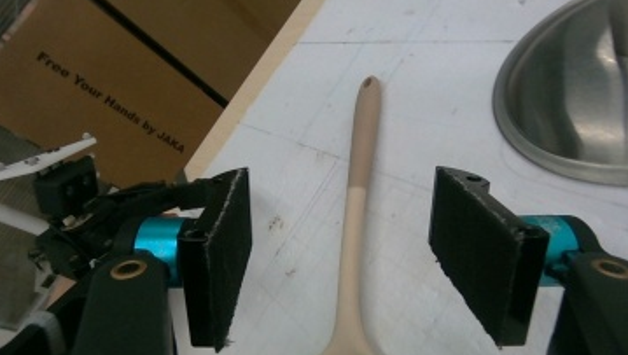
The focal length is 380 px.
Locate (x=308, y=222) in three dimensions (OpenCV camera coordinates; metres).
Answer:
(-0.004, 0.037, 0.313)

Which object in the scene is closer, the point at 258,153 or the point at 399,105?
the point at 399,105

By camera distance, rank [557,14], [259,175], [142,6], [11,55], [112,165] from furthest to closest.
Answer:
[112,165] → [142,6] → [11,55] → [259,175] → [557,14]

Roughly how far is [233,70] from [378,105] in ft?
5.743

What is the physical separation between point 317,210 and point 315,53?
8.81 inches

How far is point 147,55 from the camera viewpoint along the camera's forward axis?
171.1 centimetres

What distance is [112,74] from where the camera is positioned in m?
1.656

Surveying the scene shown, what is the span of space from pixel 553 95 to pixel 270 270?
23.3 cm

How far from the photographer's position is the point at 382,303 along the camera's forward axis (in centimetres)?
23.6

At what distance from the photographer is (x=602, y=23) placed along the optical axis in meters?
0.226

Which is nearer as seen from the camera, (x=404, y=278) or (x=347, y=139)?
(x=404, y=278)

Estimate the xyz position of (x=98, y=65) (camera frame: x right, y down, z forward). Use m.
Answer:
(-0.935, -0.487, 1.617)

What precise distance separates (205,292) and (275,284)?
0.239 metres

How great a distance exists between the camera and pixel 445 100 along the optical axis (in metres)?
0.287

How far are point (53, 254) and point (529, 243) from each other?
317 millimetres

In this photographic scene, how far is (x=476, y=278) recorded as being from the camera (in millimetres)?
80

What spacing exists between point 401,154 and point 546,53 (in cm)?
11.1

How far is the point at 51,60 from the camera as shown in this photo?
1.523 meters

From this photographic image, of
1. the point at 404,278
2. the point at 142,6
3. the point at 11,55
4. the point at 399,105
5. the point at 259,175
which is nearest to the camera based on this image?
the point at 404,278

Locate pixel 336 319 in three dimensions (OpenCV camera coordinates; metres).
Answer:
(0.014, 0.089, 0.237)

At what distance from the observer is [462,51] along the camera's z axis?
0.301 metres

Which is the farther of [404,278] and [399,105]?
[399,105]

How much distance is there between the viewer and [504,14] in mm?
293
